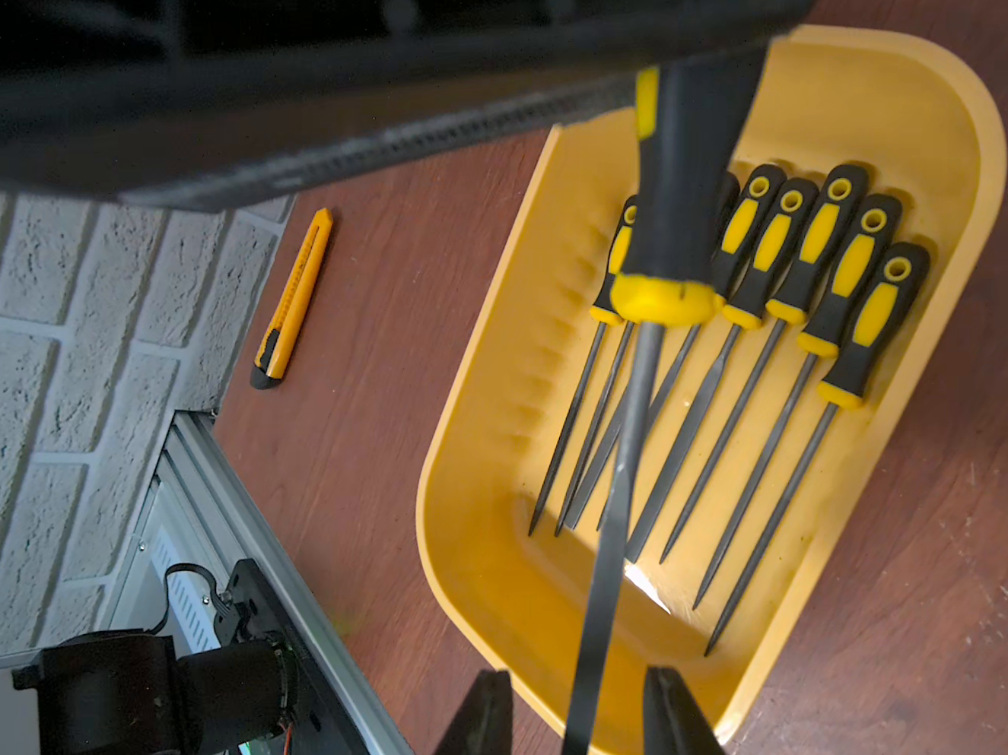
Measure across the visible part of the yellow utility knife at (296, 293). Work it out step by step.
True size ≈ 15.2 cm
Opposite edges: (262, 389), (327, 209)
Size in pixels = √((327 - 262)² + (389 - 209)²) = 191 px
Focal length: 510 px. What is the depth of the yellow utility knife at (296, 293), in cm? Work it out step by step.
Depth = focal length × true size / size in pixels = 510 × 15.2 / 191 = 40.6 cm
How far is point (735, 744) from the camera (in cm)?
21.7
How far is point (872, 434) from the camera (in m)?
0.147
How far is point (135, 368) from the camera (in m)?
0.500
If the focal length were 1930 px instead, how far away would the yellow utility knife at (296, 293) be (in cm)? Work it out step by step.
Depth = focal length × true size / size in pixels = 1930 × 15.2 / 191 = 153.6 cm
